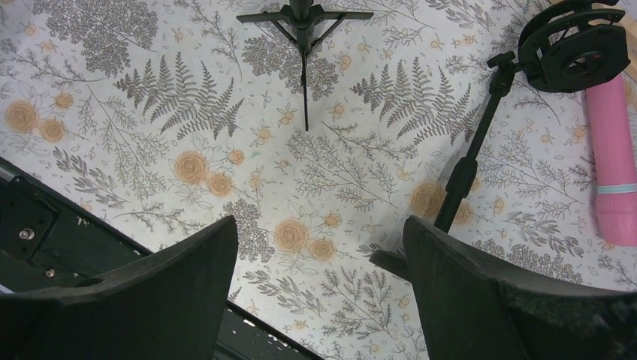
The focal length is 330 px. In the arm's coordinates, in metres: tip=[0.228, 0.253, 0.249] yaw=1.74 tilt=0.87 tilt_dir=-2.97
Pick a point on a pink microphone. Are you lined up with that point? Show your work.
Pink microphone: at (616, 202)
Spot straight below the gripper: (324, 198)
Error right in the picture: about 0.328 m
Error up in the picture: about -0.005 m
Picture right, in the arm's axes = (cos(yaw), sin(yaw)) = (cos(1.74), sin(1.74)) = (-0.168, 0.986)
Picture up, in the arm's axes = (-sin(yaw), cos(yaw)) = (-0.986, -0.168)
Move = error right * picture right + error up * picture up = 0.328 * (-0.168, 0.986) + (-0.005) * (-0.986, -0.168) = (-0.050, 0.324) m
Goal = tip + move = (0.228, 0.253) + (-0.050, 0.324) = (0.178, 0.577) m
Length of the move = sqrt((-0.050)^2 + 0.324^2) = 0.328 m
Lined up (within 0.02 m)? 0.328 >= 0.02, so no
